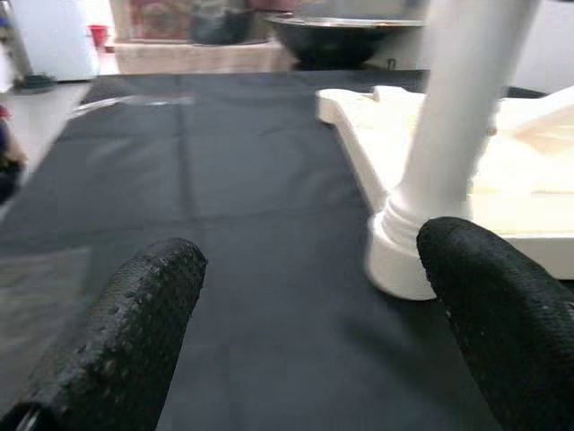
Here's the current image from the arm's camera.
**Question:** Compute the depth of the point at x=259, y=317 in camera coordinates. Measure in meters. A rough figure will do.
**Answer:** 0.19

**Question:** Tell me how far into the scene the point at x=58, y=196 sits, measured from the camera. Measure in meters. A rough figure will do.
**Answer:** 0.29

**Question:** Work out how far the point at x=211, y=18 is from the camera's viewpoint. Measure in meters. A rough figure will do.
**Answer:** 1.00

